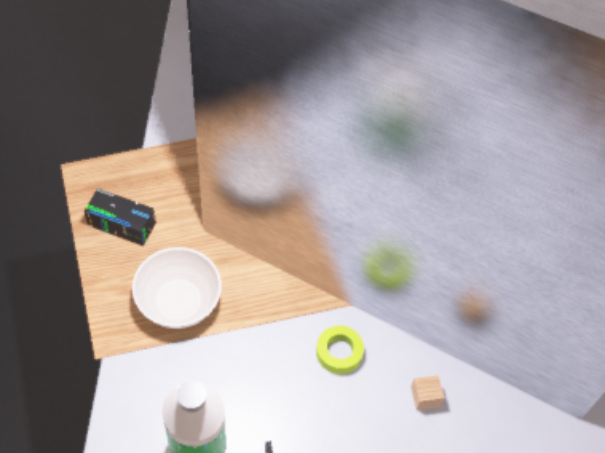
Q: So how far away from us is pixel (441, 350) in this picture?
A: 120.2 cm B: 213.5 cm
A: A: 120.2 cm
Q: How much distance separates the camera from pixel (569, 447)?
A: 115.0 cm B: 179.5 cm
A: A: 115.0 cm
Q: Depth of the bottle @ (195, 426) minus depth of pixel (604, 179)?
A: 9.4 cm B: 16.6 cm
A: B: 16.6 cm
